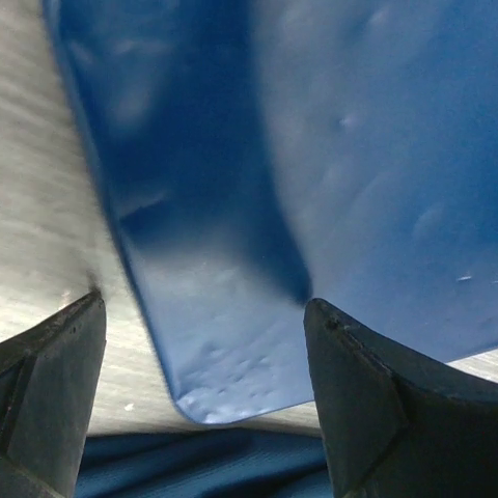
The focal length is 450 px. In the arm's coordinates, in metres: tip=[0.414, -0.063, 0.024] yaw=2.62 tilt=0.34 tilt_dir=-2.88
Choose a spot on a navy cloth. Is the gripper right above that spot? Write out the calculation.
Navy cloth: at (233, 462)
Where the gripper would land: (203, 305)
Gap right in the picture ≈ 0.011 m
Gap up in the picture ≈ -0.094 m
Picture right, in the arm's axes = (cos(yaw), sin(yaw)) = (cos(2.62), sin(2.62)) = (-0.867, 0.498)
Picture up, in the arm's axes = (-sin(yaw), cos(yaw)) = (-0.498, -0.867)
Move = gap right × picture right + gap up × picture up = 0.011 × (-0.867, 0.498) + (-0.094) × (-0.498, -0.867) = (0.037, 0.087) m
Target = tip + move = (0.414, -0.063) + (0.037, 0.087) = (0.451, 0.024) m
Length of the move = √(0.037² + 0.087²) = 0.095 m
Lined up (within 0.02 m)? 0.095 ≥ 0.02, so no
